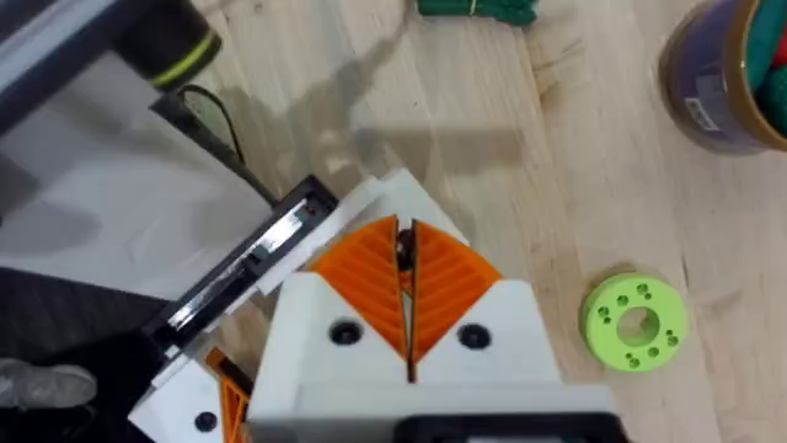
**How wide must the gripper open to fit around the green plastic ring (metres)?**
0.089 m

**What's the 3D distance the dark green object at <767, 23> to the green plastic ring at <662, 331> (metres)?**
0.243 m

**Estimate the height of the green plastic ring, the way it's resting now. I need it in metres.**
0.021 m

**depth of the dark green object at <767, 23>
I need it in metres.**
0.298 m

